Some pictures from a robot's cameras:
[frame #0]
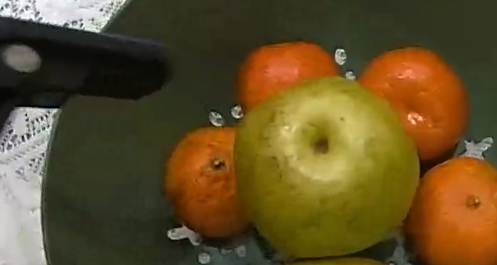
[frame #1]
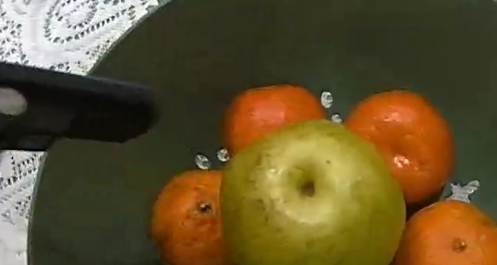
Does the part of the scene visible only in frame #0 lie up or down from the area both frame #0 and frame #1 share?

down

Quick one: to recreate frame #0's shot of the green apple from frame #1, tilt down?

yes

